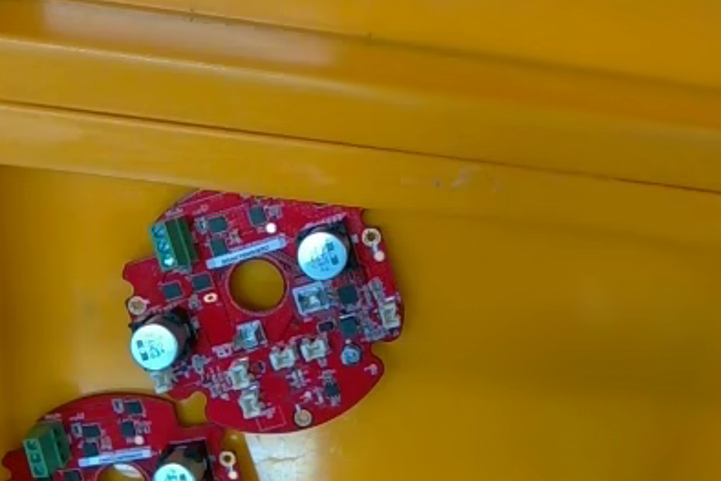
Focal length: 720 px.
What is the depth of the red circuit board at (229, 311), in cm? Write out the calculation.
True size: about 9.5 cm
Edge pixels: (129, 303), (399, 325)
Size in the image = sqrt((399 - 129)^2 + (325 - 303)^2) = 271 px
Distance = focal length * true size / size in the image = 720 * 9.5 / 271 = 25.2 cm
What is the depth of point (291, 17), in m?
0.22
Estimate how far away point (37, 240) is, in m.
0.25
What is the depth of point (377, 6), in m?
0.22
